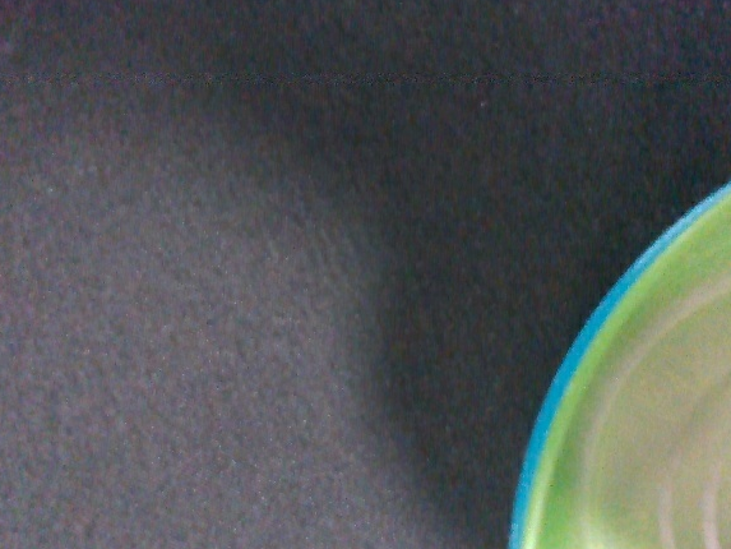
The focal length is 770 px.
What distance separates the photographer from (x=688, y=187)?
0.140 metres

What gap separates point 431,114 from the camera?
14.2 centimetres

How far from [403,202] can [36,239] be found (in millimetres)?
68

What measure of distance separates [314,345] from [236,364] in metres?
0.015

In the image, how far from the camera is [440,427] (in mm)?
141

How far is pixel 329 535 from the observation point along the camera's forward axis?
0.465 feet

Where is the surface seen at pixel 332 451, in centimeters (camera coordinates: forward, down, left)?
(14.2, 3.2, 0.6)

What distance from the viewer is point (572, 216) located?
14.1 cm

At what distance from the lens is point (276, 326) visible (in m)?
0.143

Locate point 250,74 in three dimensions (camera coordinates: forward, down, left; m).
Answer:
(0.144, -0.037, 0.021)

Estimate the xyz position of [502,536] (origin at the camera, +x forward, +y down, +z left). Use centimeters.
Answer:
(14.0, 4.7, -2.5)

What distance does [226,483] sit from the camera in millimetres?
143

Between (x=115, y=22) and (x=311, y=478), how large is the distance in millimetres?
92

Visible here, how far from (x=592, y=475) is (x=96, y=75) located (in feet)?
0.371

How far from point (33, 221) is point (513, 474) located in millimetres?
100

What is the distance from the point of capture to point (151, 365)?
0.472 feet

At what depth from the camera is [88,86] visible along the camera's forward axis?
5.72 inches
